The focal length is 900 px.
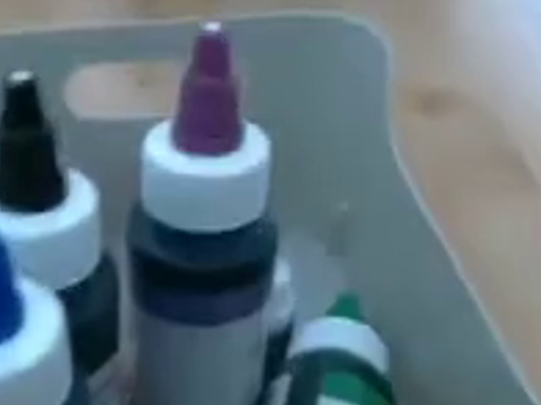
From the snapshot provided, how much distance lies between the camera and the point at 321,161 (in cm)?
30.7

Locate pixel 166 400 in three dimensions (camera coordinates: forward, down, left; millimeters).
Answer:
(217, 49, 25)

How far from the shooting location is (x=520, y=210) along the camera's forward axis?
360mm

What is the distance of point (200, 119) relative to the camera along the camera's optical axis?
186 millimetres

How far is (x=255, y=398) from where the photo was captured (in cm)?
22.7

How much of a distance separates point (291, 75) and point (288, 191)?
40 mm

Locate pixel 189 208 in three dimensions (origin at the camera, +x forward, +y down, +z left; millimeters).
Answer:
(189, 1, 17)

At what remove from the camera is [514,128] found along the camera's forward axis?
16.25 inches

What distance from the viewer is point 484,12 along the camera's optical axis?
1.701 ft

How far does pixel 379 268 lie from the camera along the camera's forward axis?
11.04 inches

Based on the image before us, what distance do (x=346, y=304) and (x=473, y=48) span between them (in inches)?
9.78

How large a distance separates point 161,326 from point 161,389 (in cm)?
2.1

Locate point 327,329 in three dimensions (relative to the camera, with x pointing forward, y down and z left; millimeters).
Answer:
(243, 34, -14)

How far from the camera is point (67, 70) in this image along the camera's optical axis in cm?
28.5

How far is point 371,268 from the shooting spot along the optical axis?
11.34 inches
